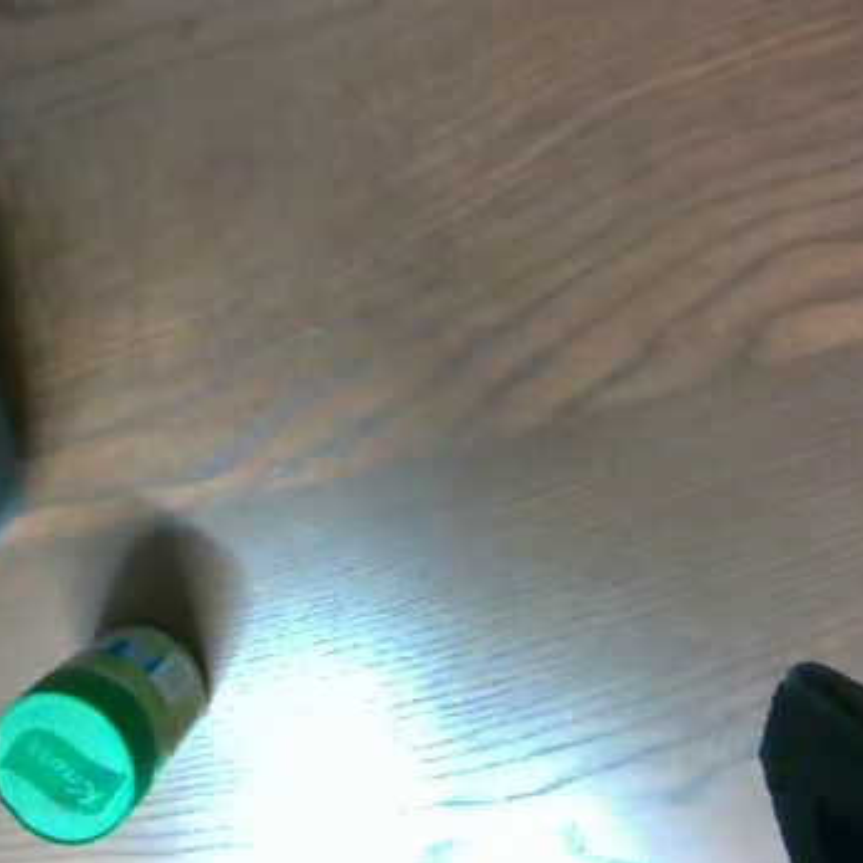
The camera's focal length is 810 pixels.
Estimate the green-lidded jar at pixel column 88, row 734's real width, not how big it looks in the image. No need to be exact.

roughly 6cm

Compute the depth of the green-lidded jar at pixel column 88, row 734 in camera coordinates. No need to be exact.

roughly 32cm

